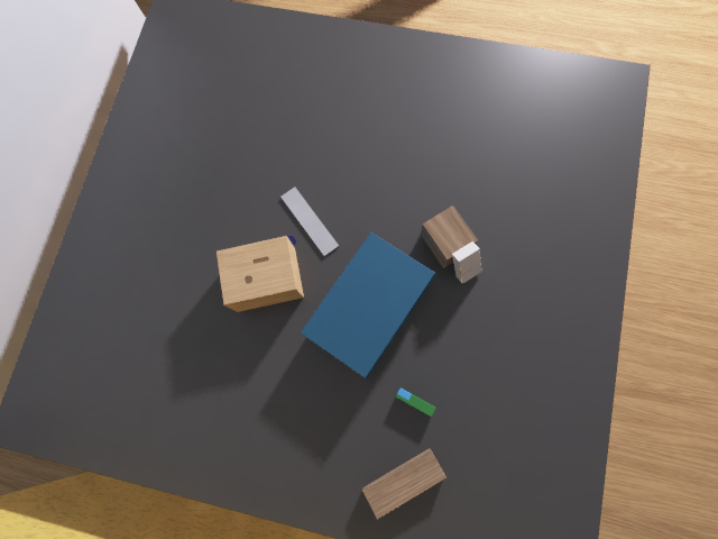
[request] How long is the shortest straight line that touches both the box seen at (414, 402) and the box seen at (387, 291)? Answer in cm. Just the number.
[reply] 5.6
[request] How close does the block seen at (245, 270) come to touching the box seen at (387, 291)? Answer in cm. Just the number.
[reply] 4.6
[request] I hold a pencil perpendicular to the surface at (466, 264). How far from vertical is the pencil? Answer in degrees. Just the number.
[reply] 67
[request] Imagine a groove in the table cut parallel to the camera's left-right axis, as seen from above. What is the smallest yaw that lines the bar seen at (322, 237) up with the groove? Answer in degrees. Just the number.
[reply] 54
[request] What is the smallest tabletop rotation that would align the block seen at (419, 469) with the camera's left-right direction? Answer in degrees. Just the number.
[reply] 29
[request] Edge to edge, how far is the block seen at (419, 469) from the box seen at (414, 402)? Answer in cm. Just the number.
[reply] 5.1
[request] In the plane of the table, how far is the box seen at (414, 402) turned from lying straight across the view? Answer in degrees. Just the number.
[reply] 29
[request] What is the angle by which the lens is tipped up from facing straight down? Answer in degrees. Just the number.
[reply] 14
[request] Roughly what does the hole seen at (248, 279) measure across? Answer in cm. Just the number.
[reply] 1.4
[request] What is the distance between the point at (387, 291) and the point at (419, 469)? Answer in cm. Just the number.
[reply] 29.5
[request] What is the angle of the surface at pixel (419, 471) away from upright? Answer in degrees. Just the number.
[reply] 90
